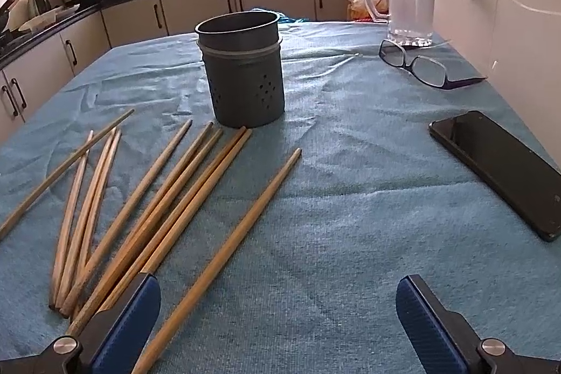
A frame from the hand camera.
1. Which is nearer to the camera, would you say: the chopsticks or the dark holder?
chopsticks
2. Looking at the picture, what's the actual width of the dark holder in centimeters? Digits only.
7.1
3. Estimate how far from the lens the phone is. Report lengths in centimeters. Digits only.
22.8
